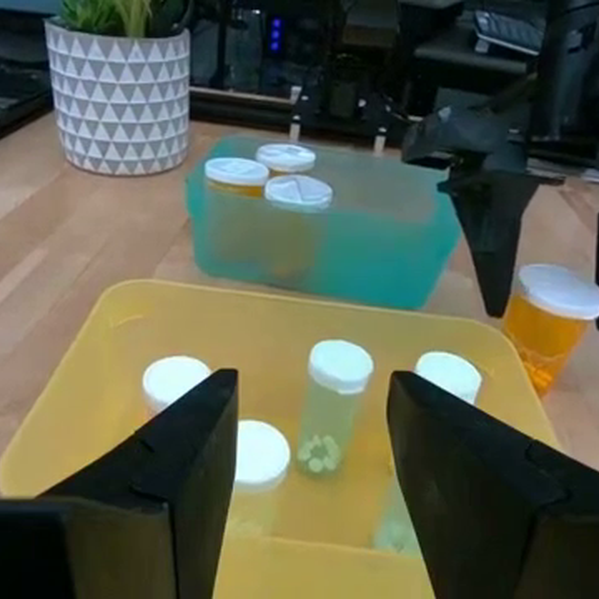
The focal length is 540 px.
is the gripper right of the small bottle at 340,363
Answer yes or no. No.
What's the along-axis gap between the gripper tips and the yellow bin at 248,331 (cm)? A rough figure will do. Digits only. 15
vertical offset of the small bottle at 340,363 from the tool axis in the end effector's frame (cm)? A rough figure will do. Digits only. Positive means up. -4
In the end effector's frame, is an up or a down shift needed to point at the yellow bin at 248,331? down
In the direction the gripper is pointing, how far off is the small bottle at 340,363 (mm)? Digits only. 108
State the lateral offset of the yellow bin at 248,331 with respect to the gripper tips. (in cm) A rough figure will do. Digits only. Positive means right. -2
